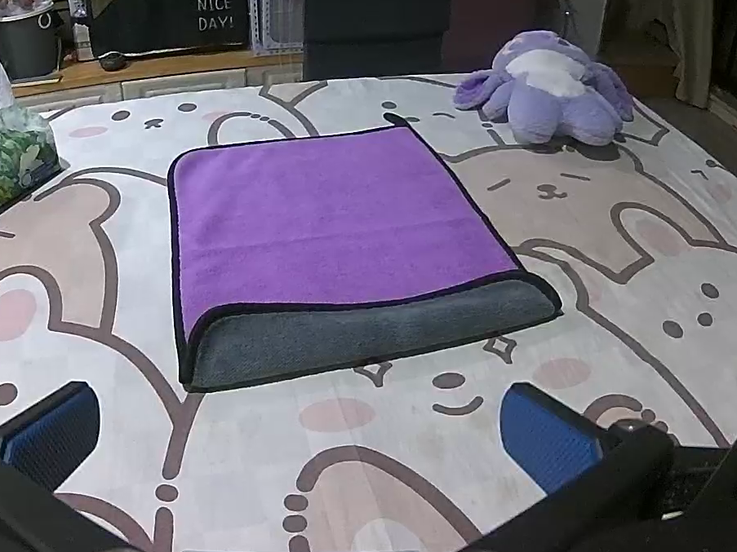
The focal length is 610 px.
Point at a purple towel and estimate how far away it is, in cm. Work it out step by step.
Pixel: (317, 253)
Opposite edges: (175, 273), (495, 232)
Span in pixels = sqrt((495 - 175)**2 + (273 - 232)**2) = 323 px
Physical span ~ 29.6 cm
Depth = focal length * physical span / span in pixels = 610 * 29.6 / 323 = 55.9 cm
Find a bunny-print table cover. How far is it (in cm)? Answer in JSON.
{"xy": [661, 256], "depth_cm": 53.1}
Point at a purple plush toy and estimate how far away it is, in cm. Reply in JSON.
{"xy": [543, 83], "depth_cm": 69.6}
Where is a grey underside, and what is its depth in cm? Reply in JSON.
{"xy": [271, 344], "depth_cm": 42.6}
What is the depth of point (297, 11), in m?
2.21
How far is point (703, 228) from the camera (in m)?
0.56
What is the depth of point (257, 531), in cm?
33.1
